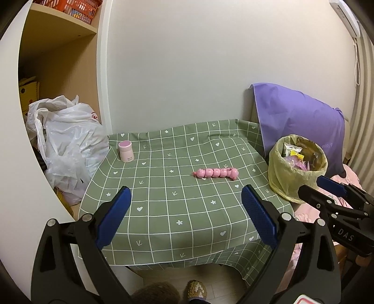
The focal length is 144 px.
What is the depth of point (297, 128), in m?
0.514
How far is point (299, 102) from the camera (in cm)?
51.0
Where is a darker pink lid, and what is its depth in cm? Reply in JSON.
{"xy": [124, 143], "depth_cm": 48.4}
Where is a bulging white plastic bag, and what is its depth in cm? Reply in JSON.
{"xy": [70, 145], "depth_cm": 27.0}
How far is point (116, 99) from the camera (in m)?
0.485
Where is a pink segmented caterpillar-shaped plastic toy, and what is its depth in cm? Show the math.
Location: (216, 173)
Opposite edges: (195, 171), (238, 174)
Size in pixels = √((238 - 195)² + (174 - 171)²) = 43 px
Actual size ≈ 13.7 cm
Distance from the camera = focal length × actual size / size in pixels = 144 × 13.7 / 43 = 45.9 cm
